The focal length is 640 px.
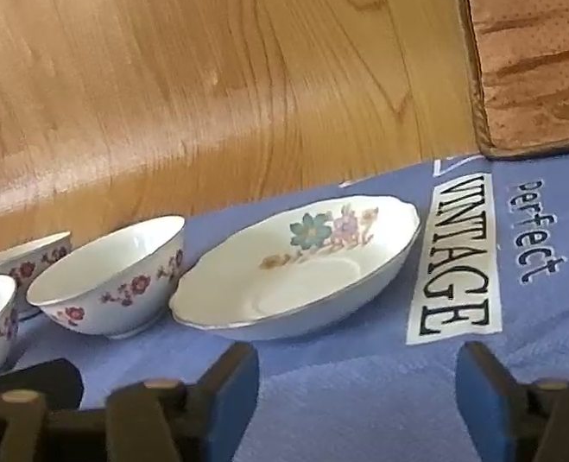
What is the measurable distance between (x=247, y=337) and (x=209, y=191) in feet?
0.855

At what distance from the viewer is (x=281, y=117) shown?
0.492m

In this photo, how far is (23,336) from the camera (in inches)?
13.47

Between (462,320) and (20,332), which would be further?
(20,332)

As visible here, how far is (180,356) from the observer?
282 millimetres

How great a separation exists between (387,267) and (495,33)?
249 mm

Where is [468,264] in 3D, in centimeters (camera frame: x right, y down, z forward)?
(7.7, 1.5, 26.5)

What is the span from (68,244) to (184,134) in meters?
0.156

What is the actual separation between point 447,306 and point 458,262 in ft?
0.118

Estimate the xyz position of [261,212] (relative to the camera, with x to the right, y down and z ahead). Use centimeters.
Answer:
(-1.5, -1.2, 42.5)

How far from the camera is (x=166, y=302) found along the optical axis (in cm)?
31.8

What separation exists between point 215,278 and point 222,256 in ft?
0.053

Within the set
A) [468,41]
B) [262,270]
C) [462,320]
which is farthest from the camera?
[468,41]

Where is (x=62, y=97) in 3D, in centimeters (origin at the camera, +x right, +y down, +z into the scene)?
(-19.8, -11.6, 54.0)

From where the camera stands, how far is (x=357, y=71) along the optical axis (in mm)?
468

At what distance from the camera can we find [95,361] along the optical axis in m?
0.300

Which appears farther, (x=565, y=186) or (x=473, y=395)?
(x=565, y=186)

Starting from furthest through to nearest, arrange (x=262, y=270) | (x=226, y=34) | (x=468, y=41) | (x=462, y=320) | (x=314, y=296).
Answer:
(x=226, y=34) > (x=468, y=41) > (x=262, y=270) > (x=314, y=296) > (x=462, y=320)

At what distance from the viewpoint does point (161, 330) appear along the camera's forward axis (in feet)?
1.011

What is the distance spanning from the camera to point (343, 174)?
1.530 feet

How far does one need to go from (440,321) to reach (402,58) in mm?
275

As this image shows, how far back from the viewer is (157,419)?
0.086 m
